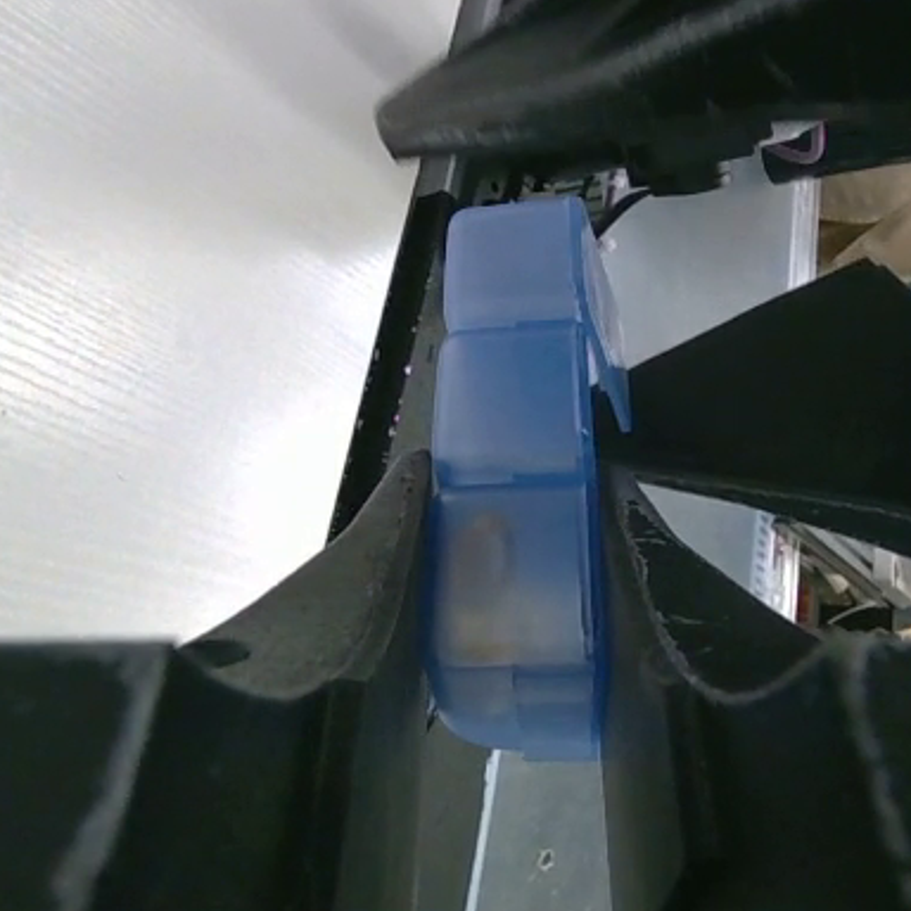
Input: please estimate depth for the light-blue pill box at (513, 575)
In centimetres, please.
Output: Approx. 12.0 centimetres.
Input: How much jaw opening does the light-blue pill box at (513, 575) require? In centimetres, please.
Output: Approx. 2.3 centimetres.
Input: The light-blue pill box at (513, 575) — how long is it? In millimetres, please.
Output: Approx. 86 millimetres.
